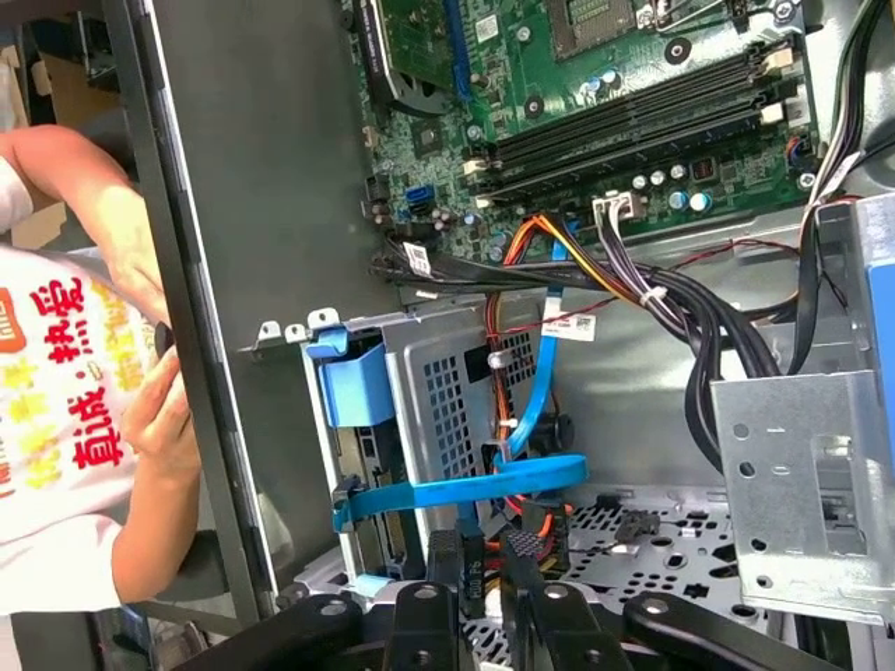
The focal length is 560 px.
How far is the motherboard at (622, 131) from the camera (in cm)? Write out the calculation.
Real size ≈ 25.2 cm
Edges: (362, 131), (817, 131)
Size in the image = 817 - 362 = 455 px
Distance = focal length * real size / size in the image = 560 * 25.2 / 455 = 31.0 cm
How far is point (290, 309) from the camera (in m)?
0.293
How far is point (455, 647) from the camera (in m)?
0.090
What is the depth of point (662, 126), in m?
0.262
